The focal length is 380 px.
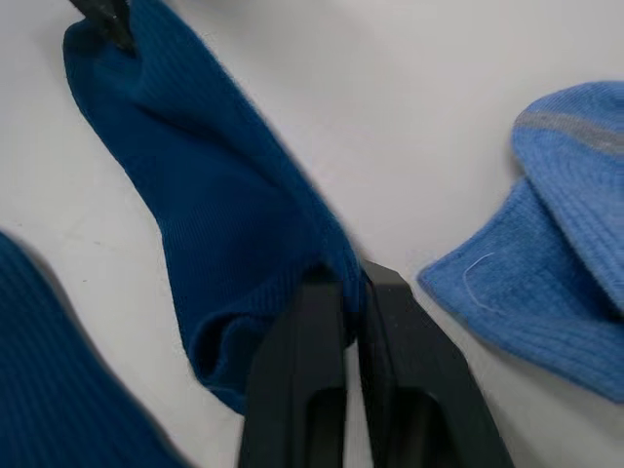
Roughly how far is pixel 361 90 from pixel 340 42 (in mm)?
30

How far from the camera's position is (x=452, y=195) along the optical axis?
135mm

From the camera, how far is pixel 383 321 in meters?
0.070

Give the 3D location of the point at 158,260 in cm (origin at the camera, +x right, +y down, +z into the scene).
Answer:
(-5.4, 1.0, 13.5)

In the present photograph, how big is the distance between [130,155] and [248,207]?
6.2 cm

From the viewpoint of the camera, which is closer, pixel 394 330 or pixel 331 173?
pixel 394 330

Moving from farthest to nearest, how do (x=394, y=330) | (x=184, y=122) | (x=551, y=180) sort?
(x=184, y=122)
(x=551, y=180)
(x=394, y=330)

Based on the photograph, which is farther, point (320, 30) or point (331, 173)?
point (320, 30)

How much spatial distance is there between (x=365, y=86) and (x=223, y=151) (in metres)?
0.065

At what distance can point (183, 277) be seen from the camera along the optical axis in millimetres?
127

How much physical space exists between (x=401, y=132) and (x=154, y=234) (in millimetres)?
101

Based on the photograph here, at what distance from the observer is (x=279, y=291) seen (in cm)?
10.0

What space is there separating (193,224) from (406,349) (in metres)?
0.091

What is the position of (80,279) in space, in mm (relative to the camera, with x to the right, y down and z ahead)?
(-83, 17, 137)

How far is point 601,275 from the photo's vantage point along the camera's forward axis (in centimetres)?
9.0

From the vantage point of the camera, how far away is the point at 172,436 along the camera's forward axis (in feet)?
0.368

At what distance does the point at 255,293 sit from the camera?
0.104m

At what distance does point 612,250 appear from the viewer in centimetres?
9.7

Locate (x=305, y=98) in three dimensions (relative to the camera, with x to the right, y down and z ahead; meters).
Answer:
(-0.002, -0.056, 0.159)

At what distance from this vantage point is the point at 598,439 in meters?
0.102

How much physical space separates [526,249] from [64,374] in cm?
15.1

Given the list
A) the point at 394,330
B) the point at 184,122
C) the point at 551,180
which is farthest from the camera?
the point at 184,122

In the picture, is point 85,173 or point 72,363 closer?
point 72,363
